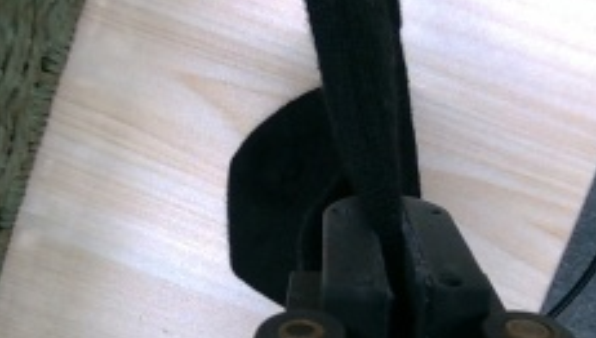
Of the point at (491,34) and the point at (367,264), the one sitting further away is the point at (491,34).
The point at (300,290) has a depth from the camera of 9.2 cm.
The point at (223,205) appears at a camera distance of 19.8 cm.
The estimated distance from the point at (223,205) to the point at (385,156) is 10.8 cm.
Straight-line distance, the point at (179,45) to the point at (491,34): 10.5 cm.
The point at (179,45) lies at roughly 19.7 cm from the camera.
In this photo, of the point at (525,76) and the point at (385,156), the one closer to the camera is the point at (385,156).
